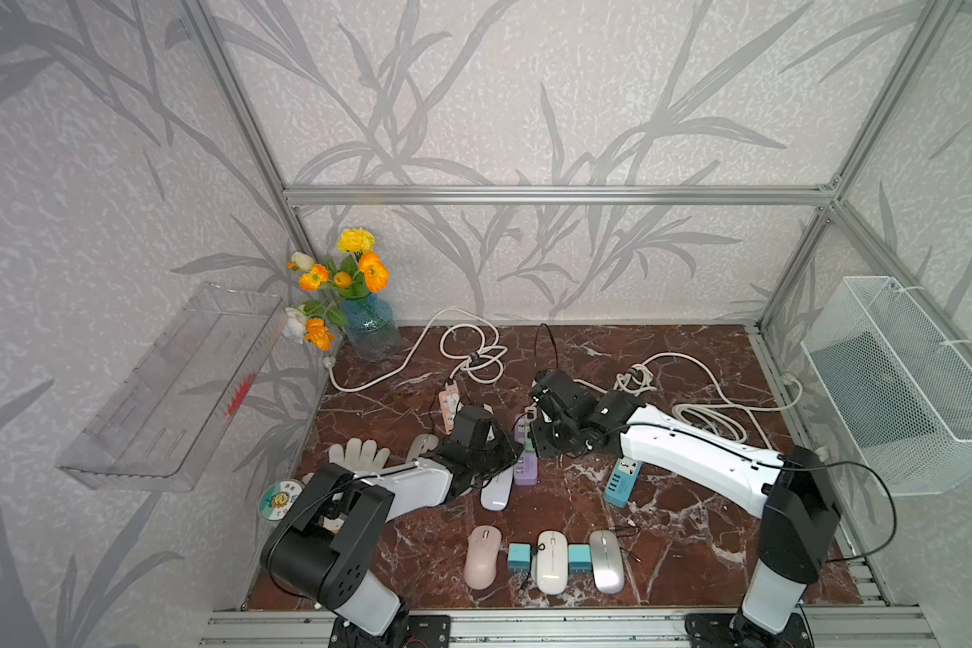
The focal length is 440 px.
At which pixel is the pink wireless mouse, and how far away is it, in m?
(484, 542), 0.828 m
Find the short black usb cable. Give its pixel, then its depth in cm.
(629, 521), 88.4 cm
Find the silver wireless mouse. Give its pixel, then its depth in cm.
(606, 550), 82.7 cm
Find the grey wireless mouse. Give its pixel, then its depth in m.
(422, 441), 0.975 m
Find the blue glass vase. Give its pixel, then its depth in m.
(374, 334), 1.085 m
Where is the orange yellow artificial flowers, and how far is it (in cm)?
(358, 271), 80.8 cm
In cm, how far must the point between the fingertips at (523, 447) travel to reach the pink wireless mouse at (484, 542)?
20.1
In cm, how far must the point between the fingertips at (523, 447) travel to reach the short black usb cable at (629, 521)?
25.9
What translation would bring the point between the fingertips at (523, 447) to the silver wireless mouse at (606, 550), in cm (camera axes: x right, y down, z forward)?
15.6, 17.3, -10.3
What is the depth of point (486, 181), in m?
0.958
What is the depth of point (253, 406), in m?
0.900
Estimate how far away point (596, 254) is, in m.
1.116
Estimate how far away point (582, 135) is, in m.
0.893
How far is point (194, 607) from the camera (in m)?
0.743
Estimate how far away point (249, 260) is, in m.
0.889
